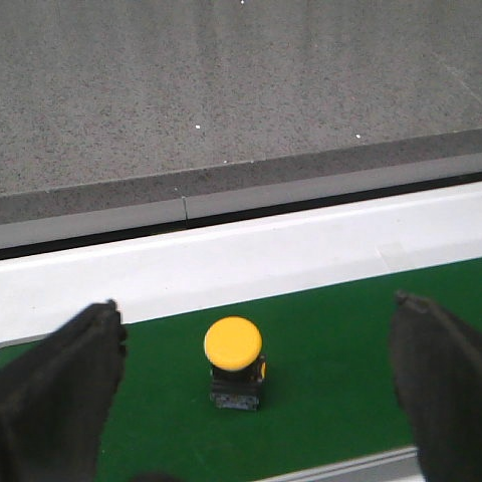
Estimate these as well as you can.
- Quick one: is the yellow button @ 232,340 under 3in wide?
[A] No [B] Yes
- B
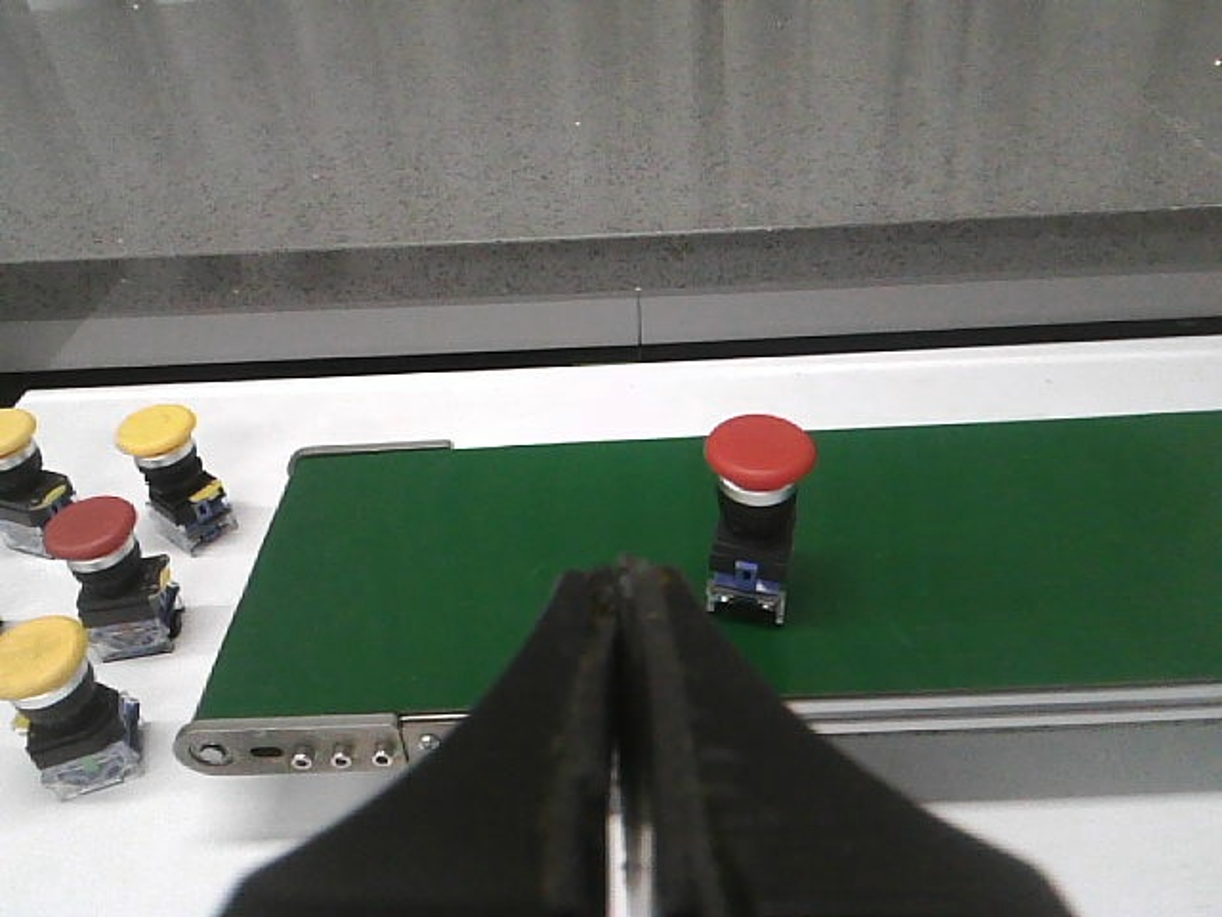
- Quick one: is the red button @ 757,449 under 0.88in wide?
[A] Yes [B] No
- B
